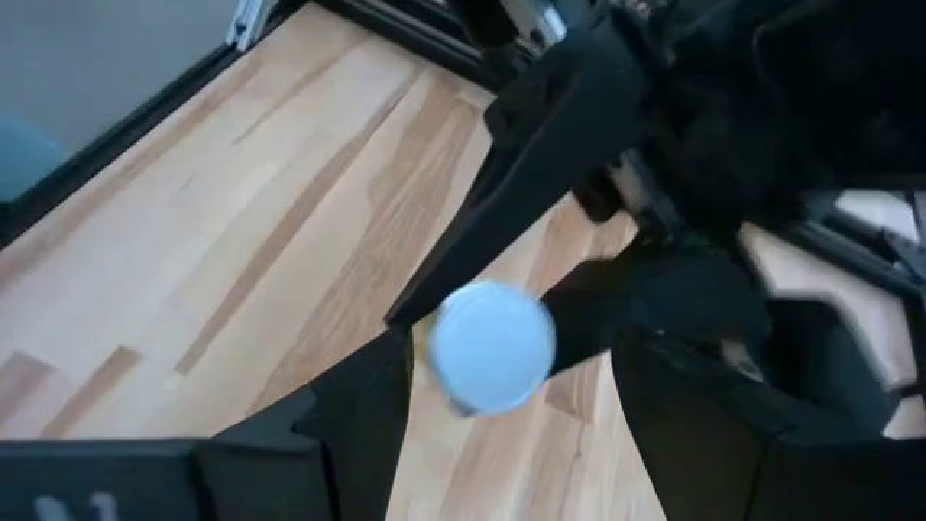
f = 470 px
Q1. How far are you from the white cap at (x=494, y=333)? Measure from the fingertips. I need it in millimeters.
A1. 14 millimeters

